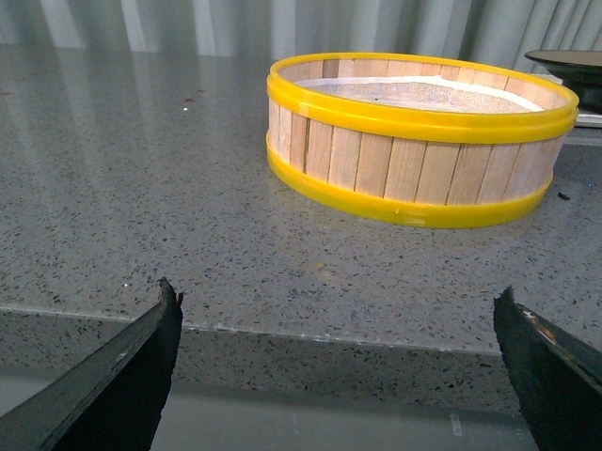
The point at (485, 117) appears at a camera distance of 19 centimetres.
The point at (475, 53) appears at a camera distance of 71 centimetres.
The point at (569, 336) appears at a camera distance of 8 centimetres.
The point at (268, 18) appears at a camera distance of 70 centimetres.
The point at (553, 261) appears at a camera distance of 20 centimetres.
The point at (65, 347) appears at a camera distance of 16 centimetres.
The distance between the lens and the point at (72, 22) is 72 centimetres.
